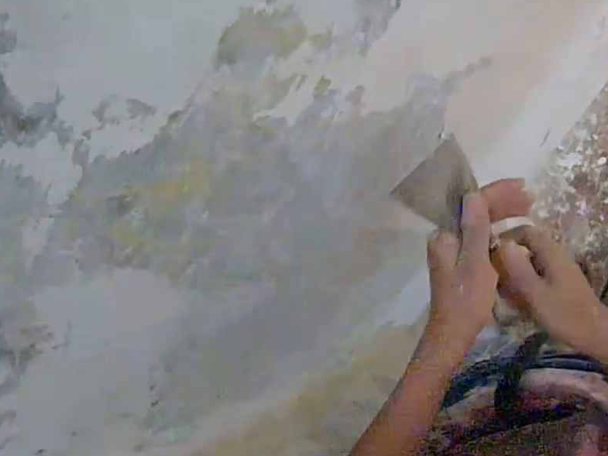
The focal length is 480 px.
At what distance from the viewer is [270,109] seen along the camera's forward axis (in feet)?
0.806

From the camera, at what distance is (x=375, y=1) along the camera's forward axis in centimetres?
23.5

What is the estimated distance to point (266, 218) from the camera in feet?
1.091

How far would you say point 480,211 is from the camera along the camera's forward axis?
337mm

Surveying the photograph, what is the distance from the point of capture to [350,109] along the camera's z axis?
0.995 ft

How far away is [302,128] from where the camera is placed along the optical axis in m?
0.282

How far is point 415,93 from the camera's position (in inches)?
13.99

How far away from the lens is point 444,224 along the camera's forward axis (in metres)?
0.344

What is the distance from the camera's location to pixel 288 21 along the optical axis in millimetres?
204
